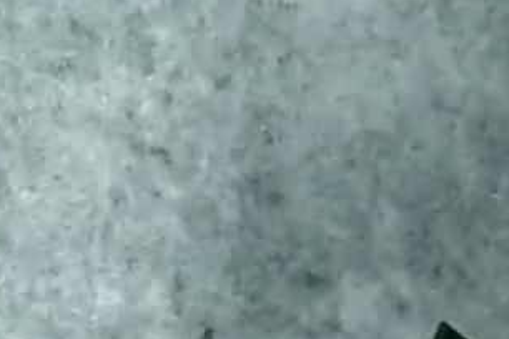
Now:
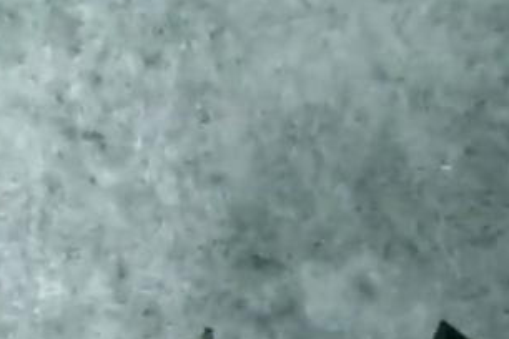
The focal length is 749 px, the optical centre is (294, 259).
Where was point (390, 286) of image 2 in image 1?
[436, 307]
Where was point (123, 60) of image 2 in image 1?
[194, 81]
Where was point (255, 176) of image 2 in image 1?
[313, 197]
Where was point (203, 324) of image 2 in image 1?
[255, 337]
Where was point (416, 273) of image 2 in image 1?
[464, 296]
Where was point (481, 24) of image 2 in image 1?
out of view
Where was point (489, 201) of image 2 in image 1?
out of view
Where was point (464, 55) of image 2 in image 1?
out of view
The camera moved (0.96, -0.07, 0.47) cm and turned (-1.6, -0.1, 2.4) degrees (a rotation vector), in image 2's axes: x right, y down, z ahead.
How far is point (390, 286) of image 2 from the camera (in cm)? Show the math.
In image 1: (436, 307)
Lens distortion: small
Corrected for the turn = (436, 307) rotated by (1.6, 0.1, -2.4) degrees = (439, 280)
Disparity in x = 439 - 390 = 49 px
Pixels from centre = 439 - 294 = 145 px
Depth = (focal length * move right - pixels from centre * move ahead) / disparity = (749 * 0.96 - 145 * 0.47) / 49 = (719.04 - 68.15) / 49 = 650.89 / 49 = 13.3 cm
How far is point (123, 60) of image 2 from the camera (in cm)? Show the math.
In image 1: (194, 81)
Lens distortion: small
Corrected for the turn = (194, 81) rotated by (1.6, 0.1, -2.4) degrees = (187, 63)
Disparity in x = 187 - 123 = 64 px
Pixels from centre = 187 - 294 = -107 px
Depth = (focal length * move right - pixels from centre * move ahead) / disparity = (749 * 0.96 - (-107) * 0.47) / 64 = (719.04 - (-50.29)) / 64 = 769.33 / 64 = 12.0 cm
